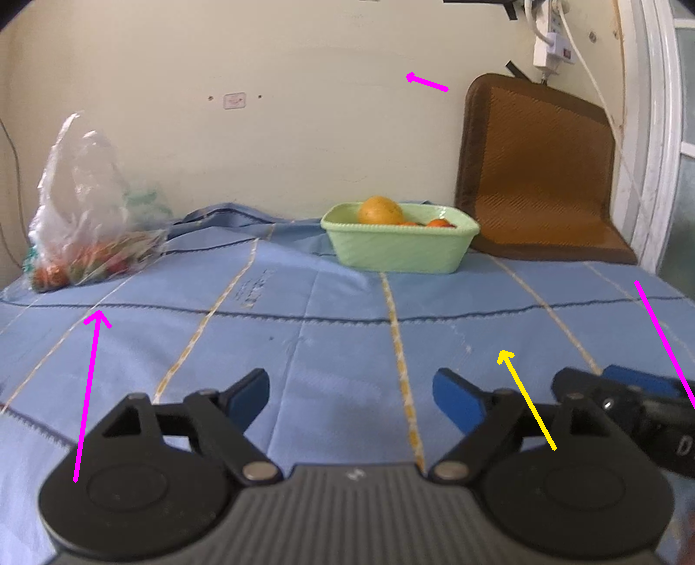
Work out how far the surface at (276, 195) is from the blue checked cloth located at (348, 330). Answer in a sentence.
The 3D distance between the surface at (276, 195) and the blue checked cloth located at (348, 330) comes to 31.9 cm.
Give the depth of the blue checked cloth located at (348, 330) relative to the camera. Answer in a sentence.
Seen from the camera, the blue checked cloth located at (348, 330) lies at a depth of 25.2 cm.
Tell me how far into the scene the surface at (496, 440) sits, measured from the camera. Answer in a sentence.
The picture puts the surface at (496, 440) at a depth of 6.9 cm.
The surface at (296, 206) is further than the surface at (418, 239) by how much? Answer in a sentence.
The difference in camera distance, the surface at (296, 206) minus the surface at (418, 239), is 17.2 cm.
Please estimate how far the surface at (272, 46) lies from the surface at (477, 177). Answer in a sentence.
Measured point to point, the surface at (272, 46) and the surface at (477, 177) are 38.3 cm apart.
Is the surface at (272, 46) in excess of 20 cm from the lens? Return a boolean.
true
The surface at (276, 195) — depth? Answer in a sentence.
Along the camera's viewing axis, the surface at (276, 195) is 48.1 cm out.
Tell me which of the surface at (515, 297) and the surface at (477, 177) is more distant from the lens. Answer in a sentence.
Of the surface at (515, 297) and the surface at (477, 177), the more distant from the viewpoint is the surface at (477, 177).
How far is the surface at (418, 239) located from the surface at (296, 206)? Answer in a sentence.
The surface at (418, 239) and the surface at (296, 206) are 24.9 cm apart.
